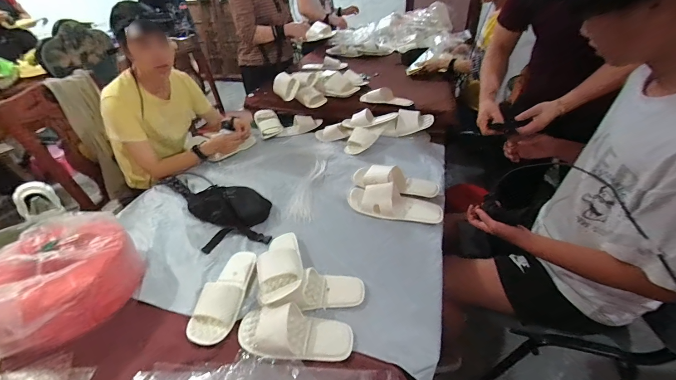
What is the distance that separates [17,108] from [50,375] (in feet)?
3.17

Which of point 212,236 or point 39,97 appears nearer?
point 212,236

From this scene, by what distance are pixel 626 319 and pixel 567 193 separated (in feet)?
0.98

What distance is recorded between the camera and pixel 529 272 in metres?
0.75

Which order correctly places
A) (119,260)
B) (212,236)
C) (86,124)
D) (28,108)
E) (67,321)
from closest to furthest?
(67,321) < (119,260) < (212,236) < (28,108) < (86,124)

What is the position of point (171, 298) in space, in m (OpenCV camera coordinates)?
(-0.379, 0.248, 0.680)

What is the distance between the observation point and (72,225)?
67.6 cm

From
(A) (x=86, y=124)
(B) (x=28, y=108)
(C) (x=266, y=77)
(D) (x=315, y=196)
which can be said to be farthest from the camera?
(C) (x=266, y=77)

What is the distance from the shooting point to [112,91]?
0.97 metres

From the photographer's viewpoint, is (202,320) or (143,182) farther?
(143,182)

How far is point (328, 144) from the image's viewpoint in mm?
1134

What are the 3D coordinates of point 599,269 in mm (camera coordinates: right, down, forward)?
(535, 162, 610)

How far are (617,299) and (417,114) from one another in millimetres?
759

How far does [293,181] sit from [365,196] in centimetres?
27.0

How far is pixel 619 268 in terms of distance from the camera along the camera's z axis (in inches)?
22.90

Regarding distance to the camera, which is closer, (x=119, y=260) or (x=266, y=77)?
(x=119, y=260)

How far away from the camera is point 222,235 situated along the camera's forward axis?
0.82 meters

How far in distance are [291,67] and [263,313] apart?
1379 mm

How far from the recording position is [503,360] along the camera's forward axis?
100.0 cm

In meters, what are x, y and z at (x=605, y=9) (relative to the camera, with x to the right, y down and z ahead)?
(0.441, -0.297, 0.490)

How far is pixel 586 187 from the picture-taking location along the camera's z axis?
66.8 centimetres

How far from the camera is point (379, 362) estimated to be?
0.56 metres

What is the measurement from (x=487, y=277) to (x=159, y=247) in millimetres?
872
